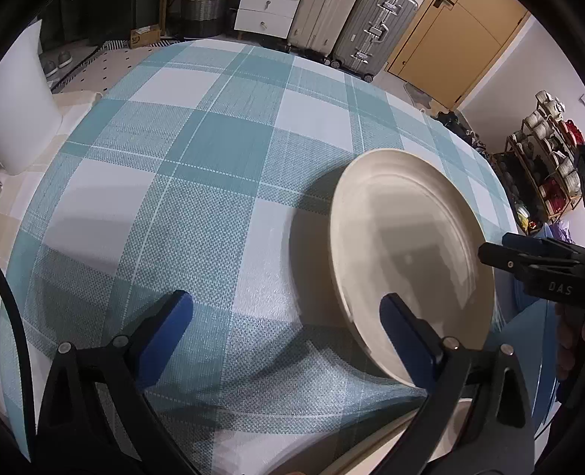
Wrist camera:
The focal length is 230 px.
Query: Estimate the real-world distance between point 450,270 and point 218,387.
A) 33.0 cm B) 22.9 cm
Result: B) 22.9 cm
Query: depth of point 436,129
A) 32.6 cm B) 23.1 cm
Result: A) 32.6 cm
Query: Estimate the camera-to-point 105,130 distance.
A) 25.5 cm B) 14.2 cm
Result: B) 14.2 cm
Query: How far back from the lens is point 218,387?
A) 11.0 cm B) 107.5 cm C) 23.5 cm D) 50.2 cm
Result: A) 11.0 cm
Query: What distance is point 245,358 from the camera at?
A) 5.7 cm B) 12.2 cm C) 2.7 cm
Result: B) 12.2 cm
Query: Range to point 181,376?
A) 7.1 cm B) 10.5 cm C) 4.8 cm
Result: B) 10.5 cm
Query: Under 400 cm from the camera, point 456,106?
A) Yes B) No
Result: A) Yes
